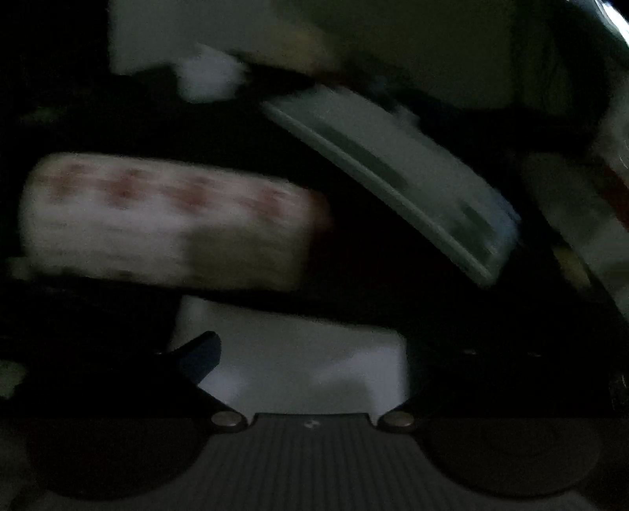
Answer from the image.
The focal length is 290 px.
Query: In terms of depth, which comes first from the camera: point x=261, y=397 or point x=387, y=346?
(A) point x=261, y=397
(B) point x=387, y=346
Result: A
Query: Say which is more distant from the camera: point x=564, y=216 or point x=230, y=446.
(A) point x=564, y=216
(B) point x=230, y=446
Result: A
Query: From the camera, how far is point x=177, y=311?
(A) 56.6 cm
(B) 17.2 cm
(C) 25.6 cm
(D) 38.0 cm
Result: B
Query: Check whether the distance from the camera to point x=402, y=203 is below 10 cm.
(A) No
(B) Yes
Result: A
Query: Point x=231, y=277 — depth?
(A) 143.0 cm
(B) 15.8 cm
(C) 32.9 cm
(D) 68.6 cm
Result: B
